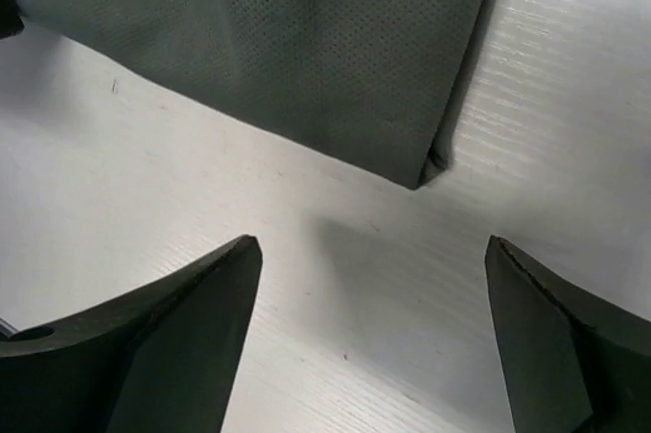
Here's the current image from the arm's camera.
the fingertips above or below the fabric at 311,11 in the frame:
below
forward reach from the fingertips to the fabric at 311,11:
45 mm
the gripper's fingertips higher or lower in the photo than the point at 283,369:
higher
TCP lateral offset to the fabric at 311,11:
left: 17 mm
